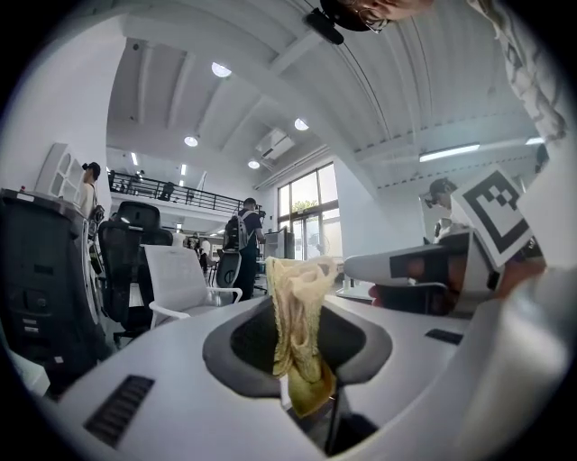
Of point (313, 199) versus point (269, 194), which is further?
point (269, 194)

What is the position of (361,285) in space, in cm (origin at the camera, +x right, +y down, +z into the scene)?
(82.6, 64.8, 141.3)

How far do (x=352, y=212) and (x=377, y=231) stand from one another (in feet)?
3.12

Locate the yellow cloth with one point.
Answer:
(303, 346)

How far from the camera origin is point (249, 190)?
697.2cm

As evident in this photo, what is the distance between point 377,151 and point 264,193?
241.89 inches

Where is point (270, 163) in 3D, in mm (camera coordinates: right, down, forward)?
(-987, -3222, 6146)

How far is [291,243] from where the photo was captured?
1.90 meters

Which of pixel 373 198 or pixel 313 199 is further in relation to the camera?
pixel 313 199

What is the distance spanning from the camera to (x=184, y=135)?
4.08 metres

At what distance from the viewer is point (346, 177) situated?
425.1cm

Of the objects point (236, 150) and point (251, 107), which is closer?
point (251, 107)

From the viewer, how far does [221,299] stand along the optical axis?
8.113ft

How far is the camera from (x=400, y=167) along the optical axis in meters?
2.35

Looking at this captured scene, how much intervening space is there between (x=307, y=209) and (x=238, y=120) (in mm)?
4467

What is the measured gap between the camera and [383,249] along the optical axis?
3.34 meters

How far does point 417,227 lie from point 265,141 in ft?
19.23

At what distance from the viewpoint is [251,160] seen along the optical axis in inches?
218.30
